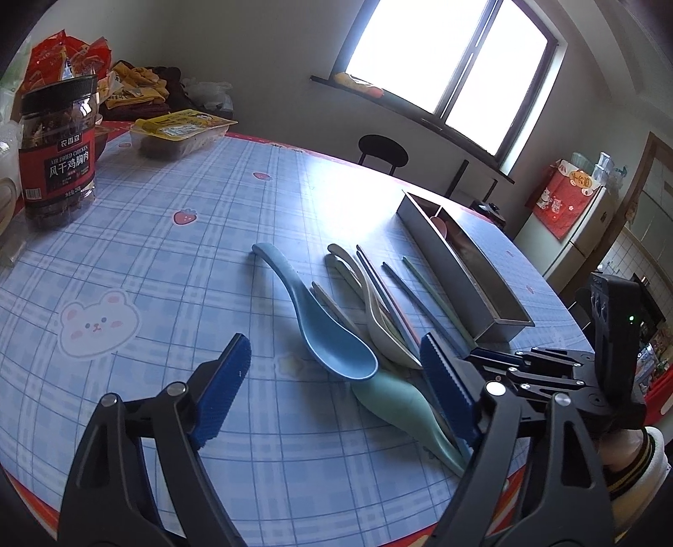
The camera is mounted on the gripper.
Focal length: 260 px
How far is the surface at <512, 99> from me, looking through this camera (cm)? 123.6
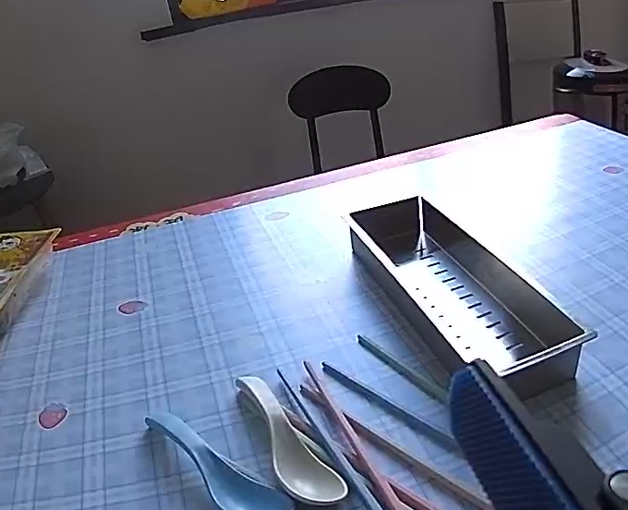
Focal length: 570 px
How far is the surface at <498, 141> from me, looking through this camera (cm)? 82.3
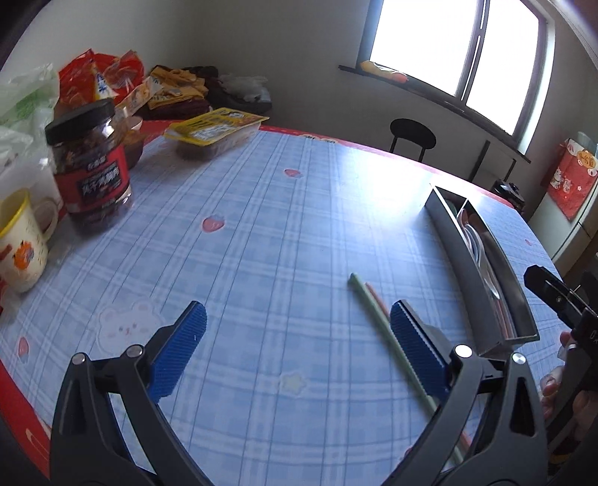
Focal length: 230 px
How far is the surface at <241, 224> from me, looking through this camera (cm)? 24.5
